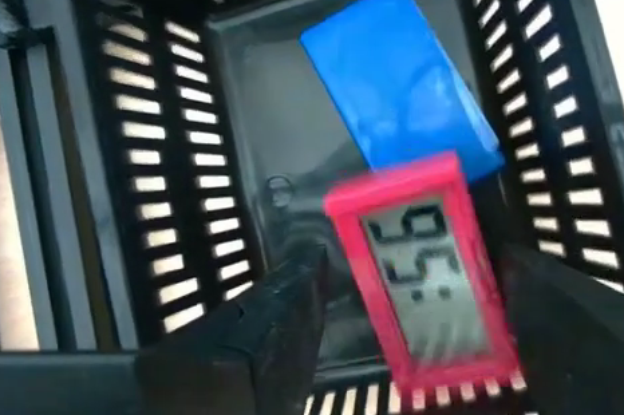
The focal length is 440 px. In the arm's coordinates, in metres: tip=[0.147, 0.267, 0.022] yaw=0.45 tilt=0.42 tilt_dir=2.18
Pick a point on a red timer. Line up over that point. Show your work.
Red timer: at (399, 210)
Where the gripper would land: (411, 257)
Offset right in the picture ≈ -0.003 m
Offset up in the picture ≈ 0.012 m
Picture right, in the arm's axes = (cos(yaw), sin(yaw)) = (cos(0.45), sin(0.45)) = (0.900, 0.435)
Picture up, in the arm's axes = (-sin(yaw), cos(yaw)) = (-0.435, 0.900)
Move = offset right * picture right + offset up * picture up = -0.003 * (0.900, 0.435) + 0.012 * (-0.435, 0.900) = (-0.008, 0.009) m
Target = tip + move = (0.147, 0.267) + (-0.008, 0.009) = (0.139, 0.276) m
Length of the move = sqrt((-0.008)^2 + 0.009^2) = 0.012 m
Lined up before moving (within 0.02 m)? 0.012 < 0.02, so yes
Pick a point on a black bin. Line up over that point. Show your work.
Black bin: at (205, 150)
Where the gripper would land: (411, 257)
Offset right in the picture ≈ -0.062 m
Offset up in the picture ≈ 0.030 m
Picture right, in the arm's axes = (cos(yaw), sin(yaw)) = (cos(0.45), sin(0.45)) = (0.900, 0.435)
Picture up, in the arm's axes = (-sin(yaw), cos(yaw)) = (-0.435, 0.900)
Move = offset right * picture right + offset up * picture up = -0.062 * (0.900, 0.435) + 0.030 * (-0.435, 0.900) = (-0.069, 0.000) m
Target = tip + move = (0.147, 0.267) + (-0.069, 0.000) = (0.078, 0.267) m
Length of the move = sqrt((-0.069)^2 + 0.000^2) = 0.069 m
Lined up before moving (within 0.02 m)? 0.069 >= 0.02, so no
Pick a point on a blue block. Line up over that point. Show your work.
Blue block: at (402, 97)
Where the gripper would land: (411, 257)
Offset right in the picture ≈ -0.002 m
Offset up in the picture ≈ 0.041 m
Picture right, in the arm's axes = (cos(yaw), sin(yaw)) = (cos(0.45), sin(0.45)) = (0.900, 0.435)
Picture up, in the arm's axes = (-sin(yaw), cos(yaw)) = (-0.435, 0.900)
Move = offset right * picture right + offset up * picture up = -0.002 * (0.900, 0.435) + 0.041 * (-0.435, 0.900) = (-0.020, 0.036) m
Target = tip + move = (0.147, 0.267) + (-0.020, 0.036) = (0.127, 0.303) m
Length of the move = sqrt((-0.020)^2 + 0.036^2) = 0.041 m
Lined up before moving (within 0.02 m)? 0.041 >= 0.02, so no
